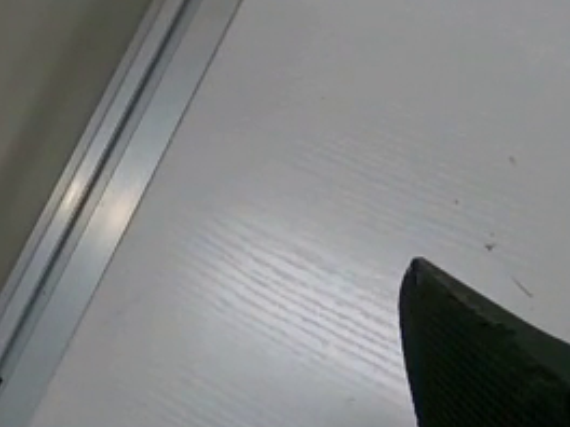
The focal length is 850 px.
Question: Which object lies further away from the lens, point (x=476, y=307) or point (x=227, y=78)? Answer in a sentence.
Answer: Point (x=227, y=78) sits farther back.

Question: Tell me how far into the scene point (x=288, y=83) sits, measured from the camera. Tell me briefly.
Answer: About 41.6 cm from the camera.

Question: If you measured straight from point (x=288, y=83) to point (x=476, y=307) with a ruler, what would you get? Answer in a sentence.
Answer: My estimate is 30.7 cm.

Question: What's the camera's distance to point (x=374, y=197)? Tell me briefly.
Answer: Looks like 39.9 cm.

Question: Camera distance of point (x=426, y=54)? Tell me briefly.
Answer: 41.2 cm or so.

